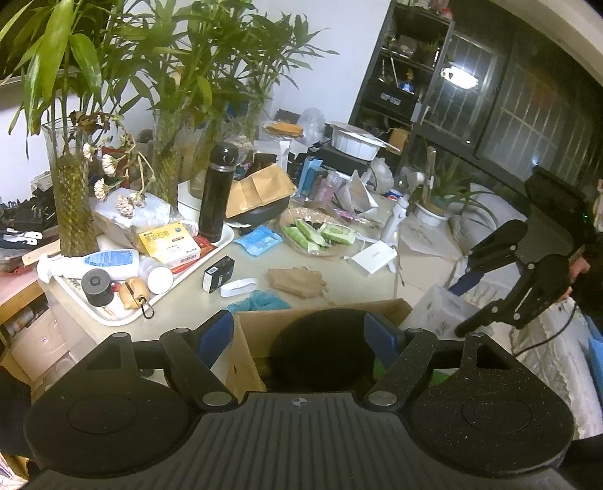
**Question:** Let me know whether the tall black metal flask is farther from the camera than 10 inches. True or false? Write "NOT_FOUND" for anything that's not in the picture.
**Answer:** true

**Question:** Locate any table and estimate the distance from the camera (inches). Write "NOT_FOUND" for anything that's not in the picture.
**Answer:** [263, 271], 25.5 inches

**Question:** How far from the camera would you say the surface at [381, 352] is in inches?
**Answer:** ~4.4 inches

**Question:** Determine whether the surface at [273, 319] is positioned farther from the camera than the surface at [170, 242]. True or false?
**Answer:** false

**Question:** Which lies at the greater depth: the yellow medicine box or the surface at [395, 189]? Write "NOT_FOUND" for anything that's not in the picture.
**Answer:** the surface at [395, 189]

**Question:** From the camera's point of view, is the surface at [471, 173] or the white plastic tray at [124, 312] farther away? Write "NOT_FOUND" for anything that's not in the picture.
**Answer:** the surface at [471, 173]

